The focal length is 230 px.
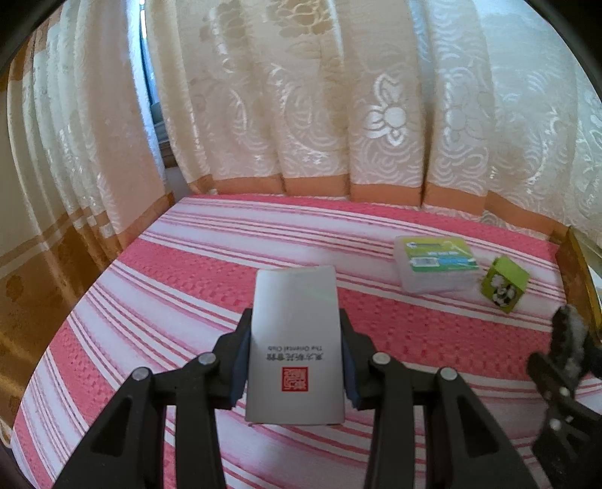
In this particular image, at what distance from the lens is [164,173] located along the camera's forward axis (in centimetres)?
36.0

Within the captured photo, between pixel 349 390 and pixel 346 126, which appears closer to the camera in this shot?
pixel 349 390

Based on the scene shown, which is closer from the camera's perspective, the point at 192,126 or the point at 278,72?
the point at 278,72

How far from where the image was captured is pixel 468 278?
0.500ft

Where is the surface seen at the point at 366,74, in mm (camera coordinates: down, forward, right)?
(-182, 167, 71)

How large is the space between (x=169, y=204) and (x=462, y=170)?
46.4cm

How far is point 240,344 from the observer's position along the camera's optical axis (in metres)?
0.09

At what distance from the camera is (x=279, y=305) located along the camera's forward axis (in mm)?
105

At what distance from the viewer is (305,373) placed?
0.09 m

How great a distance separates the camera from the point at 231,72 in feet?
0.69

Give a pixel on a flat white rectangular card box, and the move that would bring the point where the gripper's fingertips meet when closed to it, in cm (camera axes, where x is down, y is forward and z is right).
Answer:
(295, 350), offset (0.4, -3.9, 0.1)

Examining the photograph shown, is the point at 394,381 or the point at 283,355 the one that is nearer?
the point at 394,381

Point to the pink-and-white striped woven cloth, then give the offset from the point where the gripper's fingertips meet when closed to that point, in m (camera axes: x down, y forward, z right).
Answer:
(150,301), offset (0.011, 0.071, -0.149)

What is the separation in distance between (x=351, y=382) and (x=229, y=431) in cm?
9.7

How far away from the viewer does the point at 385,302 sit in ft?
0.57

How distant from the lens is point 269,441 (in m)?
0.10

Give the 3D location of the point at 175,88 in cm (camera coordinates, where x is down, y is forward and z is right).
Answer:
(-26.0, 24.8, -18.3)

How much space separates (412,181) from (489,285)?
152 mm

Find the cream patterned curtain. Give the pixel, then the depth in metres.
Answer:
(301, 94), 0.219 metres

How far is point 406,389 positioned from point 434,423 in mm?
18
